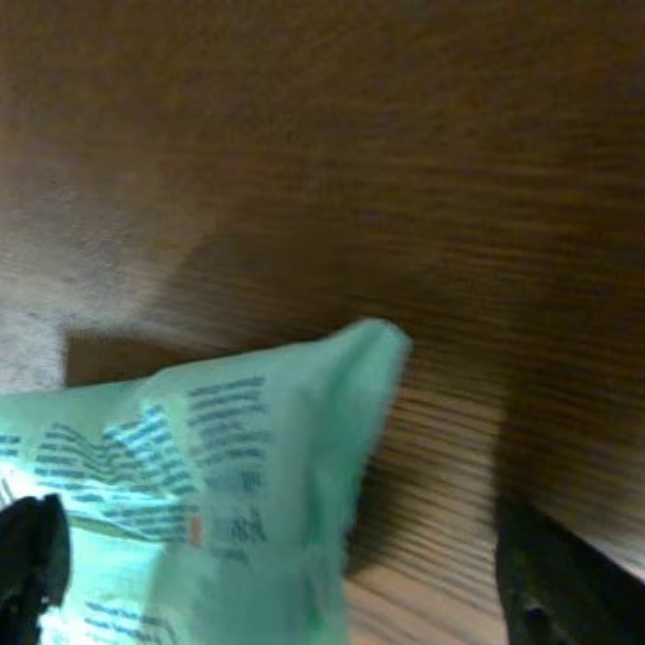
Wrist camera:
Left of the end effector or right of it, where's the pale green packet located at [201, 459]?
left
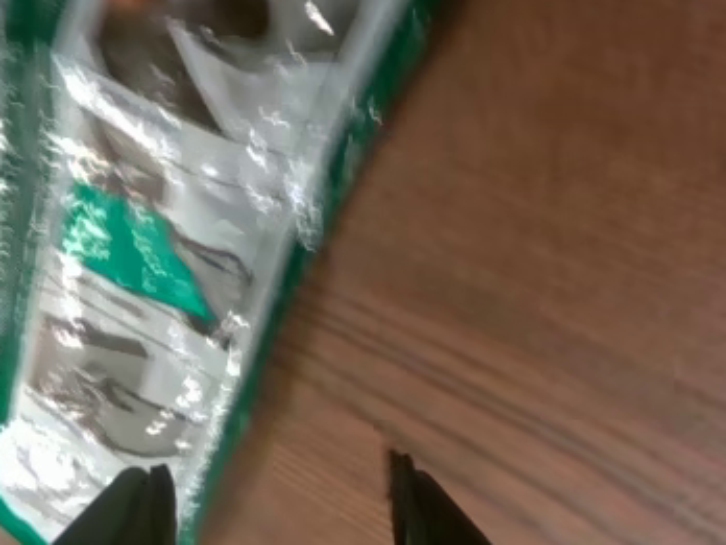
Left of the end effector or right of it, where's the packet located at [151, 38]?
left
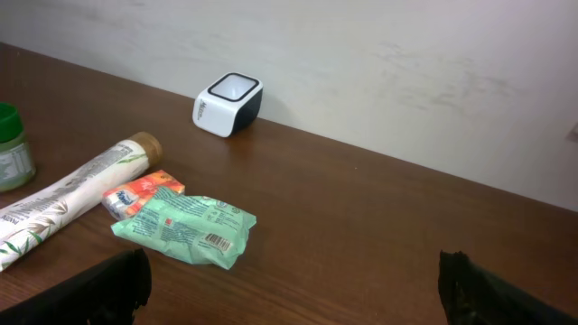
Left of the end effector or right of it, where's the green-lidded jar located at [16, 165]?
left
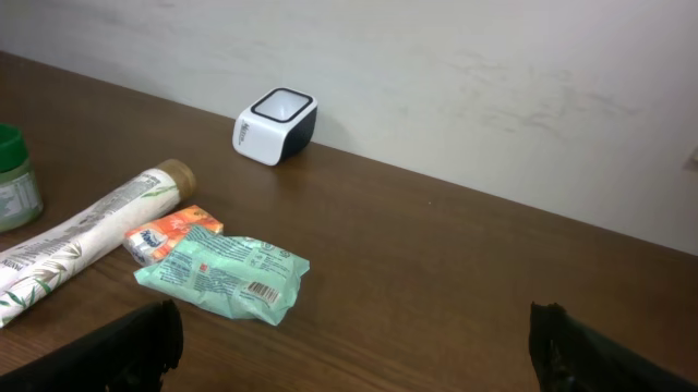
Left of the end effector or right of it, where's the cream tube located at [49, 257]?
left
